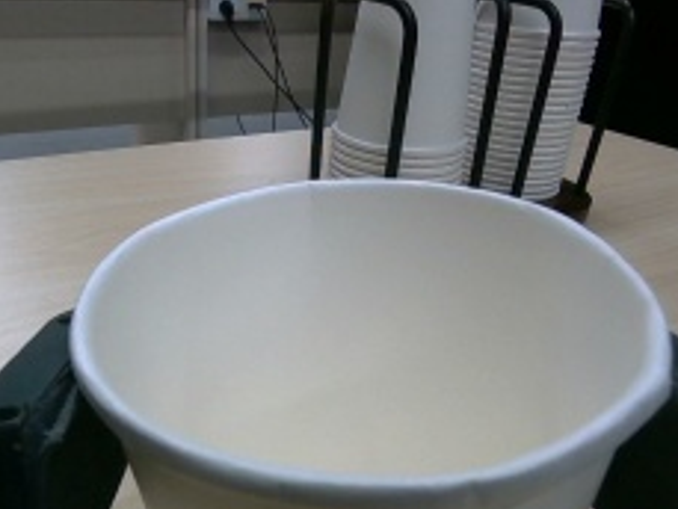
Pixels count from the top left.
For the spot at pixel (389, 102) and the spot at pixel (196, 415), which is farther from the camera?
the spot at pixel (389, 102)

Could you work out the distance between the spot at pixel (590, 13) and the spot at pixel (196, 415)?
36.0 cm

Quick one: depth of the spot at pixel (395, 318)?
11.7 cm

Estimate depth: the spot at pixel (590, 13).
37.9 cm

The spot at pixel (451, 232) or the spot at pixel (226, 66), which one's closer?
the spot at pixel (451, 232)

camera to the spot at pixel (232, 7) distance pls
159.5 cm

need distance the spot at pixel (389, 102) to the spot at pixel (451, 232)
23.2 cm

